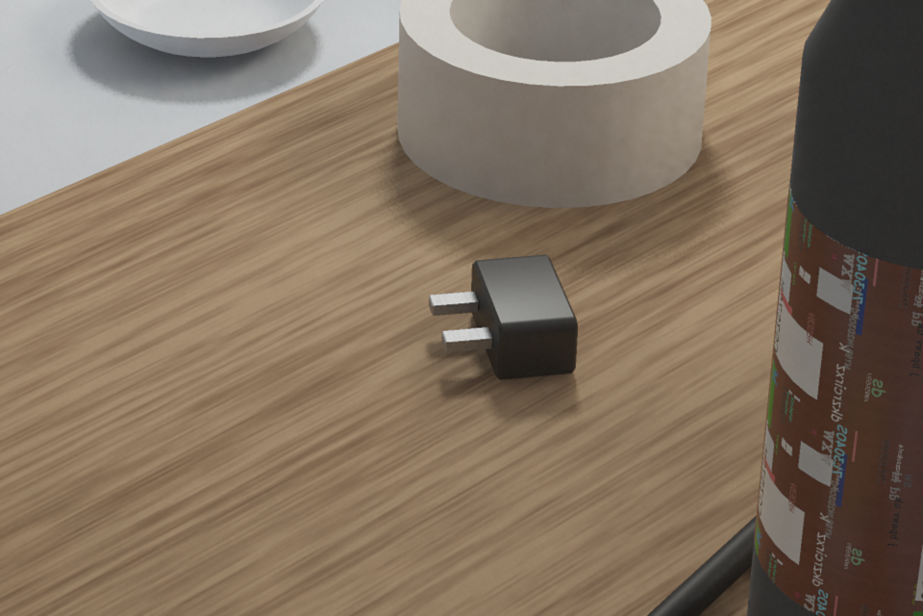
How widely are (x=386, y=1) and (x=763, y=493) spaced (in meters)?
0.436

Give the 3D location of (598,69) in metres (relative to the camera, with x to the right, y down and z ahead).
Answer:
(0.047, -0.082, 0.989)

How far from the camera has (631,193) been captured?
1.009 m

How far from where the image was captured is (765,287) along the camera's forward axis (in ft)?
3.156

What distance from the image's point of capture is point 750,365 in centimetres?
92.1

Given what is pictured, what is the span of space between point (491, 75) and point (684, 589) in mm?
245

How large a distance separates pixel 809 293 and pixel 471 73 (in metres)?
0.300

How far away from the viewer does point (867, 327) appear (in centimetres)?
69.7

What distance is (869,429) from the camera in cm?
71.0

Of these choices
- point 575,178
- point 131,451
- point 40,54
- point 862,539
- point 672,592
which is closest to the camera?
point 862,539

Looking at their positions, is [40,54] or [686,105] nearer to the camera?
[686,105]

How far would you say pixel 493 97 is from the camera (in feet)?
3.234

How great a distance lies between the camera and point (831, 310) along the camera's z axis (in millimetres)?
702

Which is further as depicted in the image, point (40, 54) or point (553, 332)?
point (40, 54)

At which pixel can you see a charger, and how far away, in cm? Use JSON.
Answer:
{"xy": [514, 318], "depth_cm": 90.1}

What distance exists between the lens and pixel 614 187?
1.004 meters

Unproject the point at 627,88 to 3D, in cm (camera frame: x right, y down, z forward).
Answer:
(5.7, -7.6, 98.4)

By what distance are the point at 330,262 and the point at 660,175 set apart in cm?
12.7
